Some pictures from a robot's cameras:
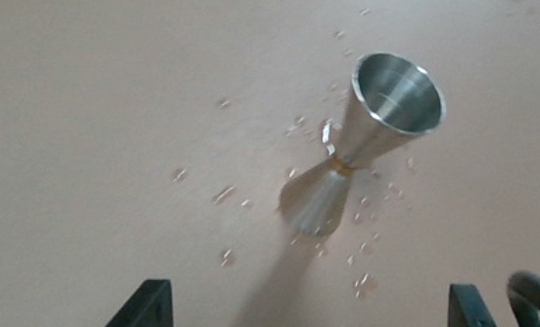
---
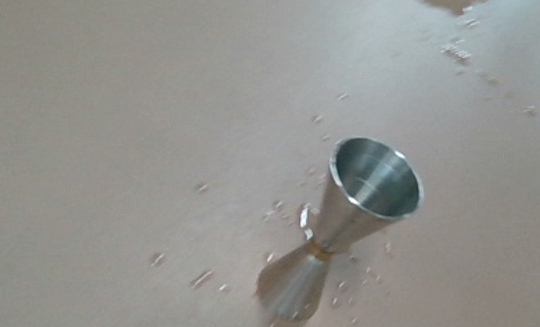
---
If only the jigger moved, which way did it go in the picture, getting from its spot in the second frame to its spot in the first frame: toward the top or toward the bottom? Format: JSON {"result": "toward the top"}
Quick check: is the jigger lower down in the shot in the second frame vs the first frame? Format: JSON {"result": "yes"}
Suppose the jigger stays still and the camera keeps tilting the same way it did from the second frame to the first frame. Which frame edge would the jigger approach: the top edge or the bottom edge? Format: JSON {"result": "the top edge"}
